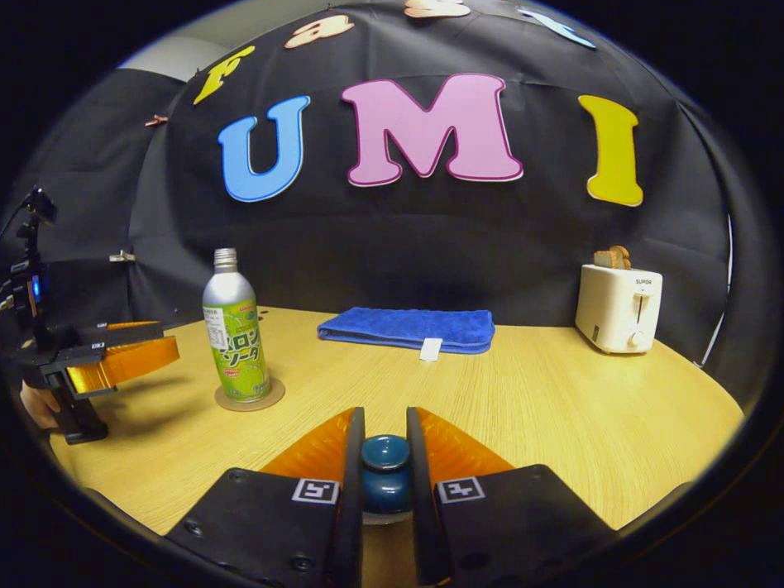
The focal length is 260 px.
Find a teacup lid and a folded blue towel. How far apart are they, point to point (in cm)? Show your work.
Teacup lid: pixel (384, 462), depth ≈ 9.1 cm
Folded blue towel: pixel (407, 327), depth ≈ 57.5 cm
Gap in the image plane ≈ 5.2 cm
Depth gap = 57.5 - 9.1 = 48.4 cm
Total distance = √(gap in the image plane² + depth gap²) = √(5.2² + 48.4²) = 48.7 cm
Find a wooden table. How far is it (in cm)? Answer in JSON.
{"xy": [556, 406], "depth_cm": 25.1}
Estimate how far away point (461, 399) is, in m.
0.304
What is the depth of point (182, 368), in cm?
36.7
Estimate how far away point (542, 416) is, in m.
0.238
